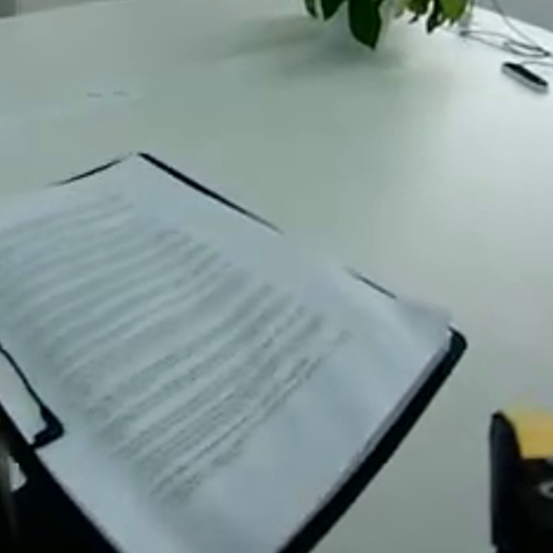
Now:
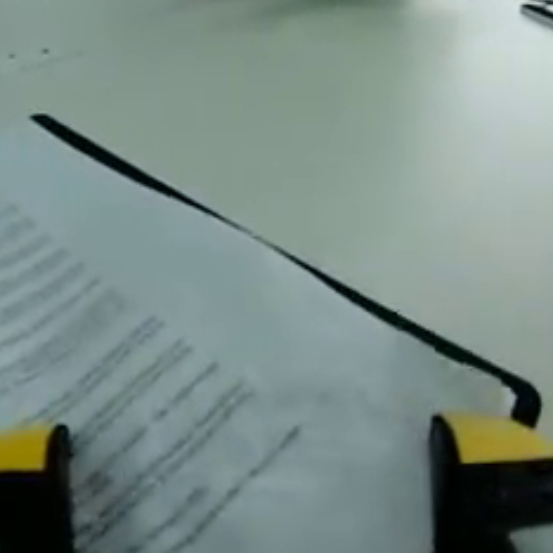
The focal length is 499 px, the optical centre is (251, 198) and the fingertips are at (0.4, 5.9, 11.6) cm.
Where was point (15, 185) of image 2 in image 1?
[147, 206]
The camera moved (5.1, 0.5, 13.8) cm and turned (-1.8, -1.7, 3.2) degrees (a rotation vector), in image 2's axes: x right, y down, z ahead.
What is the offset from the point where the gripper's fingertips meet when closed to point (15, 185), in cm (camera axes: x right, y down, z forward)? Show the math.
Match in image 1: (147, 206)
Lens distortion: too large to triangulate
Depth ≈ 22.5 cm
Right of the camera ≈ -11.6 cm
Down from the camera ≈ -0.6 cm
Offset = (right, down, depth) - fingertips = (-11.6, -0.6, 22.5) - (0.4, 5.9, 11.6) = (-12.0, -6.5, 10.9) cm
Is that point where the fingertips would close? no
